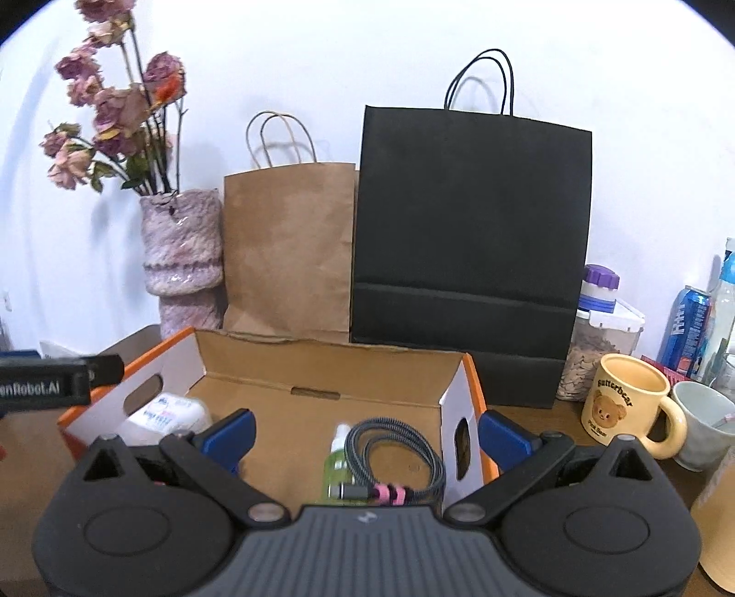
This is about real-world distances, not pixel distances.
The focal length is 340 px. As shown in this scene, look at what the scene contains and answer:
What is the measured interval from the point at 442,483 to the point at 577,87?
527 mm

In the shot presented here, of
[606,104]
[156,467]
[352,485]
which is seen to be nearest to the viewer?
[156,467]

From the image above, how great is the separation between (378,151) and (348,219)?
0.349 feet

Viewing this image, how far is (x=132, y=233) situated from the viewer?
556 millimetres

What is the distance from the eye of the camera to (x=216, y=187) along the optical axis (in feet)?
1.591

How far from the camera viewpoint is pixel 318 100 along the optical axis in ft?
1.338

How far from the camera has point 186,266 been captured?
42.5 cm

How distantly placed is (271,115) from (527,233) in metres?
0.399

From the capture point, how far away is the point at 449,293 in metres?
0.361

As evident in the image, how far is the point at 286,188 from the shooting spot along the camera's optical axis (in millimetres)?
412

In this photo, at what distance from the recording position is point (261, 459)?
0.289m

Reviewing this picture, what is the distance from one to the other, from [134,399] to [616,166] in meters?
0.672

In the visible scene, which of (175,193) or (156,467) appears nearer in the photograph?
(156,467)

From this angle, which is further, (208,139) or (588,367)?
(208,139)

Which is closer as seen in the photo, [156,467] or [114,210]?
[156,467]

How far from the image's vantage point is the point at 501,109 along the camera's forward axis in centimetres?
35.7

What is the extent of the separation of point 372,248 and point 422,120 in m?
0.153

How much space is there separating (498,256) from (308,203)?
0.789 ft

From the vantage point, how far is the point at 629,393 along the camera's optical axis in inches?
10.67

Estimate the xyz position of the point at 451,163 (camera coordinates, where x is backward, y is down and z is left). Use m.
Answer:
(-0.316, -0.174, -0.085)

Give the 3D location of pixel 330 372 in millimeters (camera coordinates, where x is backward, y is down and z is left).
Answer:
(-382, 46, 45)

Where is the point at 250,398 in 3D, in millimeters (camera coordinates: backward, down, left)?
(-375, 79, 138)

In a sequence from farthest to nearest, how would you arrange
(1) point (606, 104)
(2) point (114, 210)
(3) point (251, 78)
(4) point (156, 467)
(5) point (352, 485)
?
(2) point (114, 210)
(3) point (251, 78)
(1) point (606, 104)
(5) point (352, 485)
(4) point (156, 467)
